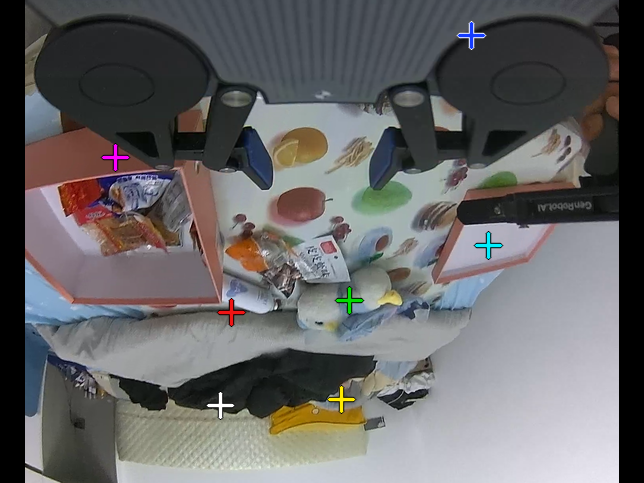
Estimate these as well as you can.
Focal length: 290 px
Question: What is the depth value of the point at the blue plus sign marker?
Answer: Roughly 3.7 cm.

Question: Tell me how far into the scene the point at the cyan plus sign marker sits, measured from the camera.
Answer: Roughly 66.6 cm from the viewpoint.

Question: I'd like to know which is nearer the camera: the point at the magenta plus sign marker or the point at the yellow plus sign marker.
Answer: The point at the magenta plus sign marker, it seems.

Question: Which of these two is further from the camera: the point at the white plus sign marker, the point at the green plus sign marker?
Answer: The point at the white plus sign marker is the farther one.

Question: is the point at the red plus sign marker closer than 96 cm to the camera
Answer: yes

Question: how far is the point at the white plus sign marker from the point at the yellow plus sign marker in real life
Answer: Just about 72.2 cm.

